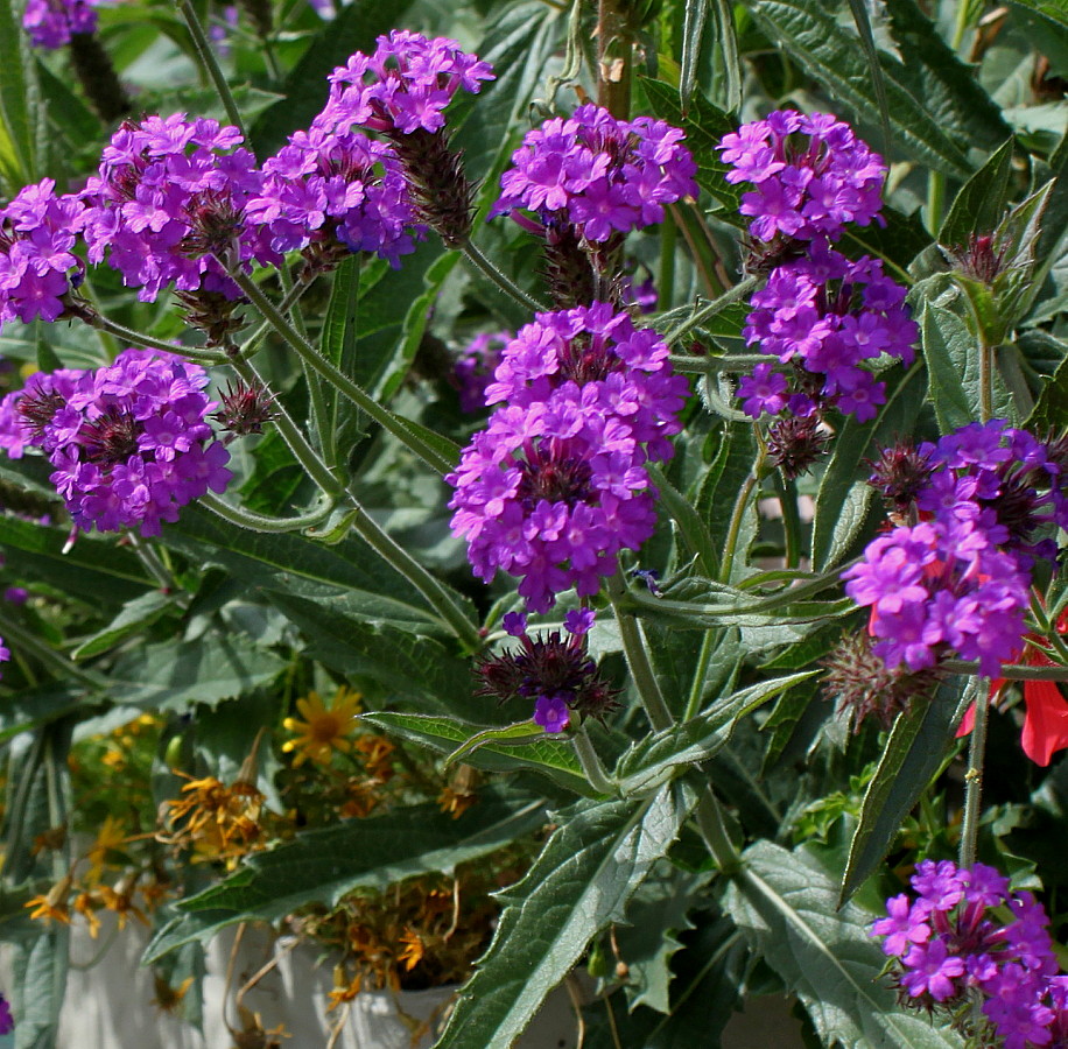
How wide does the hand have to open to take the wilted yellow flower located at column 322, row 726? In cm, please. about 2.0 cm
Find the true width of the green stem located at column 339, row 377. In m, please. about 0.003 m
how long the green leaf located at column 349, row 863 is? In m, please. about 0.105 m
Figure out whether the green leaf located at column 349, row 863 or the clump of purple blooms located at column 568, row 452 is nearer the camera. the clump of purple blooms
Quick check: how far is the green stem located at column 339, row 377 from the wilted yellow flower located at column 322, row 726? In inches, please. about 6.2 in
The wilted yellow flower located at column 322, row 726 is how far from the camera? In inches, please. about 20.1 in
